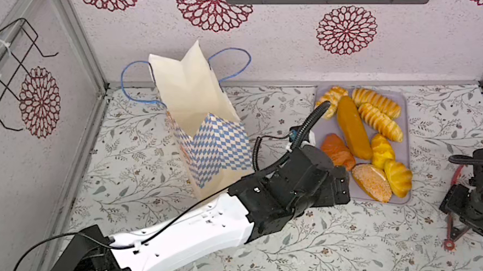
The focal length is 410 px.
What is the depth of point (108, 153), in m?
1.079
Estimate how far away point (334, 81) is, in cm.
128.4
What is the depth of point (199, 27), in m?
1.128
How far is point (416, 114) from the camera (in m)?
1.176
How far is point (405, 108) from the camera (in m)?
1.170
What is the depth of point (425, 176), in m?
1.035
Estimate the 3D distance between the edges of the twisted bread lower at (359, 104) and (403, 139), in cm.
14.8
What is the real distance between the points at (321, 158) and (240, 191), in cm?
13.4
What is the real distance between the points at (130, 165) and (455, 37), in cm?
96.6
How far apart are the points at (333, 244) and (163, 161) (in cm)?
48.1
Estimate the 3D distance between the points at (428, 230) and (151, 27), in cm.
88.7
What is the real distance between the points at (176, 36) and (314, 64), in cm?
41.3
